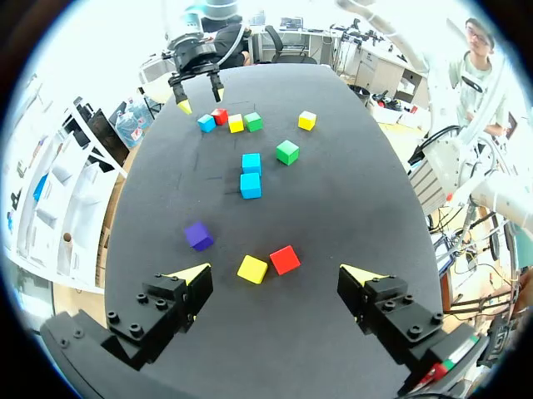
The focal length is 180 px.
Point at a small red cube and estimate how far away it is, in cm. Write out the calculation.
Pixel: (286, 261)
Opposite edges: (279, 249), (290, 270)
Span in the image = √((290 − 279)² + (270 − 249)²) = 24 px
Actual span ≈ 3.1 cm
Depth = focal length × actual span / span in the image = 180 × 3.1 / 24 = 23.2 cm
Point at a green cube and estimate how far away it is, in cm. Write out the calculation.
Pixel: (287, 151)
Opposite edges: (279, 160), (295, 145)
Span in the image = √((295 − 279)² + (160 − 145)²) = 22 px
Actual span ≈ 4.0 cm
Depth = focal length × actual span / span in the image = 180 × 4.0 / 22 = 32.7 cm
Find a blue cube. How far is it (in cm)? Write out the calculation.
Pixel: (251, 182)
Opposite edges: (250, 173), (250, 198)
Span in the image = 198 − 173 = 25 px
Actual span ≈ 4.0 cm
Depth = focal length × actual span / span in the image = 180 × 4.0 / 25 = 28.8 cm
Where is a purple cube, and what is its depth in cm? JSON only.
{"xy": [198, 237], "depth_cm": 23.3}
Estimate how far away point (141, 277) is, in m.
0.226
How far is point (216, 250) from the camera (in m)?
0.254
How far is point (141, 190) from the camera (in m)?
0.309
